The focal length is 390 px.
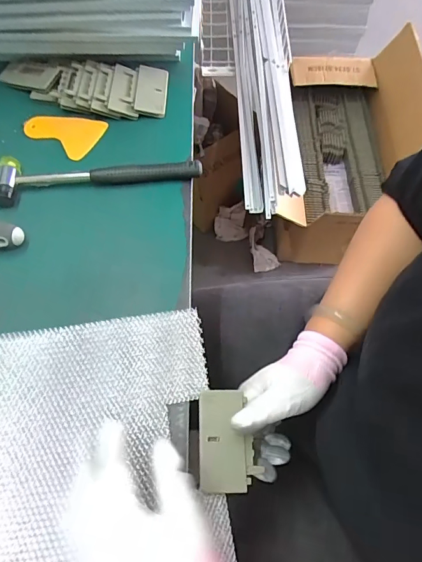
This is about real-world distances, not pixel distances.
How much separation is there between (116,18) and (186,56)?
0.438 feet

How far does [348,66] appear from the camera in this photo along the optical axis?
1.133 m

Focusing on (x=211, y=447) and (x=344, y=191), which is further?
(x=344, y=191)

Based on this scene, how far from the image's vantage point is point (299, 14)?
4.768ft

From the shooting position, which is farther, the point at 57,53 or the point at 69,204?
the point at 57,53

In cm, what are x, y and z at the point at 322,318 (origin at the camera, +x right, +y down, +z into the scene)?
(11.6, 4.0, 41.0)

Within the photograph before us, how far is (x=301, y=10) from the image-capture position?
56.98 inches

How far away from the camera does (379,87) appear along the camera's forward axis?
41.20 inches

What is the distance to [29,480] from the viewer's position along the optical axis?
33.6cm

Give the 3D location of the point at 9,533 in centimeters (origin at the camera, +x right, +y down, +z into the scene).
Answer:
(-16.4, 20.5, 31.9)

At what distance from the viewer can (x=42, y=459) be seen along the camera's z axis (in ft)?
1.129

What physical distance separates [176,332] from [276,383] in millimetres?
109

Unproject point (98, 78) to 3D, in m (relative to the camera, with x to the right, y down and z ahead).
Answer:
(-0.152, -0.274, 0.529)

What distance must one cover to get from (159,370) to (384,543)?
229mm

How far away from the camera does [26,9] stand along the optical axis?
0.458 m

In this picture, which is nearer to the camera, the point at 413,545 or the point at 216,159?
the point at 413,545

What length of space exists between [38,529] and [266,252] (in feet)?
3.273

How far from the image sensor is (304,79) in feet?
3.557

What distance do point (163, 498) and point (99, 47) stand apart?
0.525 metres

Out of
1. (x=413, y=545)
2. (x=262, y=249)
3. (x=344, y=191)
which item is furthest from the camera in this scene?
(x=262, y=249)

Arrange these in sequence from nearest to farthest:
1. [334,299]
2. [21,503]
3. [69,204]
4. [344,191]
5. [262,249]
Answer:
[21,503]
[334,299]
[69,204]
[344,191]
[262,249]

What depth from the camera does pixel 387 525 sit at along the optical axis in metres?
0.216

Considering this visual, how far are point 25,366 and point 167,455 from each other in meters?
0.175
